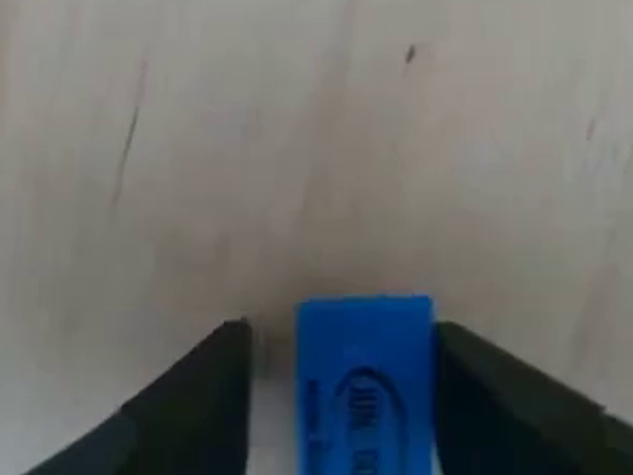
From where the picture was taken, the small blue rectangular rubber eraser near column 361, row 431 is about 0.09 m away.
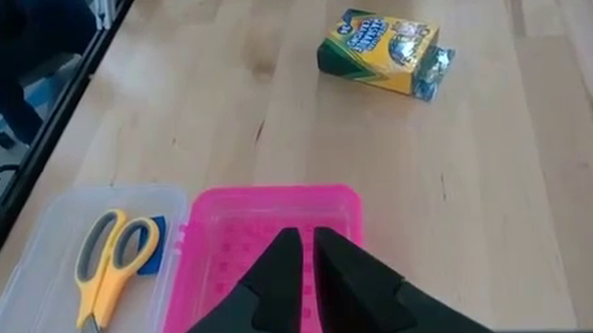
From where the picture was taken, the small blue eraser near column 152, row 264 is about 0.34 m away.
